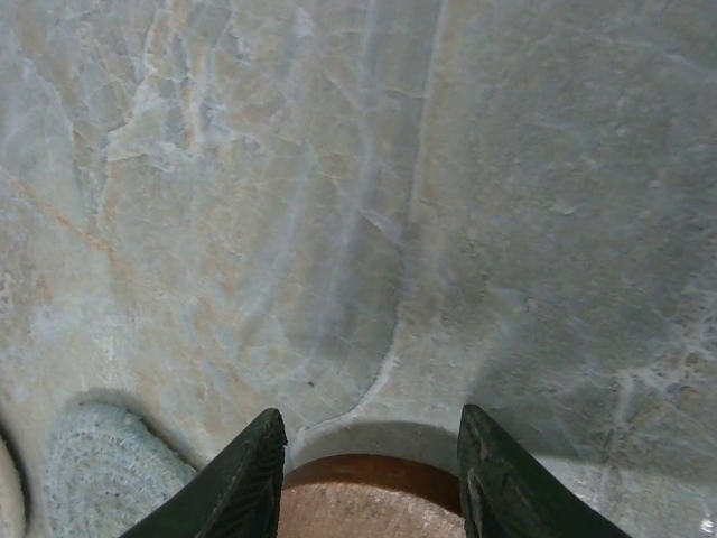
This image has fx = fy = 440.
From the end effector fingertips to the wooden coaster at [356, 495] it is 2.0 centimeters.
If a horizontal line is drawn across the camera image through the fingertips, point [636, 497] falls below it.
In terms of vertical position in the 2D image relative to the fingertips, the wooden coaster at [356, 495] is further down.
